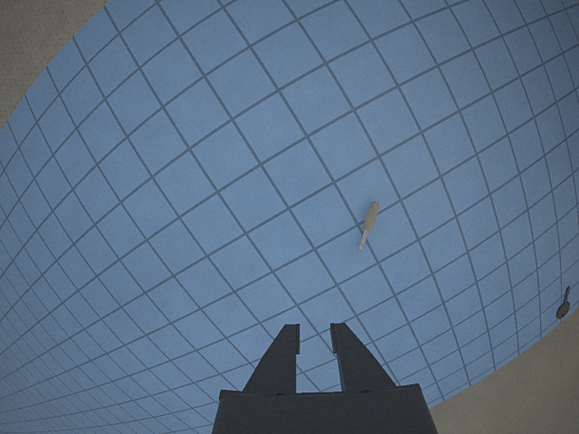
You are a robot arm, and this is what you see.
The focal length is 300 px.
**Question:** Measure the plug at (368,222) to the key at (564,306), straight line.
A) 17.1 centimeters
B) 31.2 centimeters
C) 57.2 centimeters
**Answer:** B)

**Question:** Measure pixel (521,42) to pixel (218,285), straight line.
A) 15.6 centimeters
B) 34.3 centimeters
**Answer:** B)

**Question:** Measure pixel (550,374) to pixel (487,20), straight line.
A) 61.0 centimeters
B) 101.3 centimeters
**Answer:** A)

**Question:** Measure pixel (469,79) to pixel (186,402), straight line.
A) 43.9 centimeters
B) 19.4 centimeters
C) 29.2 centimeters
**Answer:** A)

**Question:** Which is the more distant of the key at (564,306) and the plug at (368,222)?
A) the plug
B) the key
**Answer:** B)

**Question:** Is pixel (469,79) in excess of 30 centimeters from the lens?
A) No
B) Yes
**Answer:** A)

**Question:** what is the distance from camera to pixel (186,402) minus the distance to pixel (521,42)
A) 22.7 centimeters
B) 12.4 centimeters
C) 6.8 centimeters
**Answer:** B)

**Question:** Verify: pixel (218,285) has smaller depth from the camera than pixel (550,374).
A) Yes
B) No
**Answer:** A)

